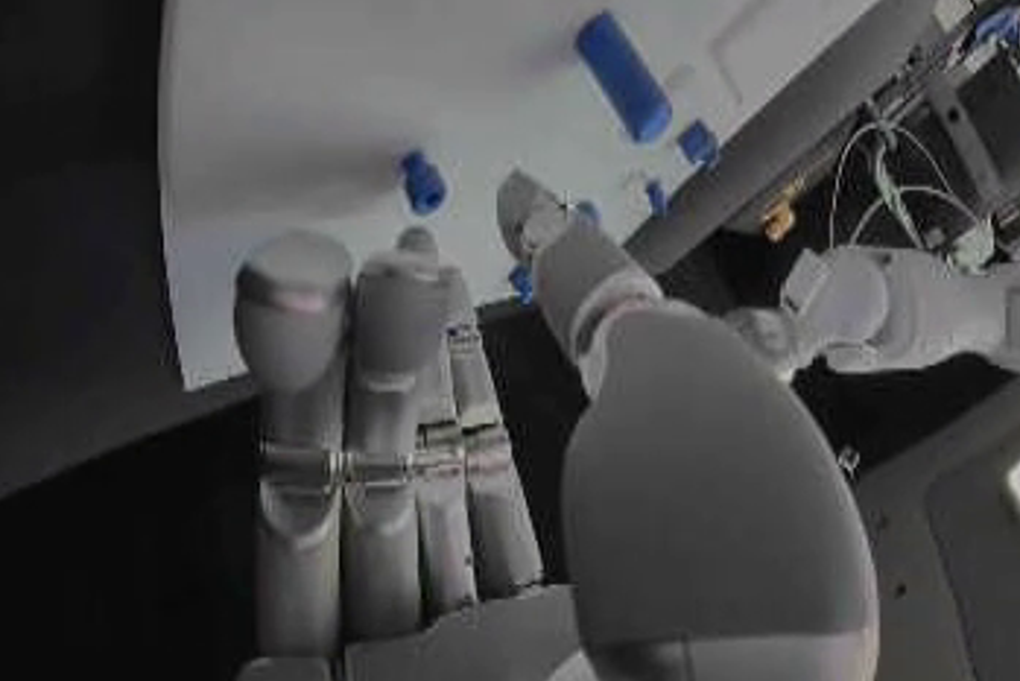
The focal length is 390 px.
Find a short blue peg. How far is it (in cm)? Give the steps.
Position in the image: (623, 77)
Endpoints: (589, 22), (661, 136)
Size in the image = sqrt((661 - 589)**2 + (136 - 22)**2) = 135 px
Real size ~ 4.1 cm
Depth = focal length * real size / size in the image = 390 * 4.1 / 135 = 11.8 cm
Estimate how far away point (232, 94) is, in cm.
7.2
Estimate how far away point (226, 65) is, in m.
0.065
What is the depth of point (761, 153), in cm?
43.5
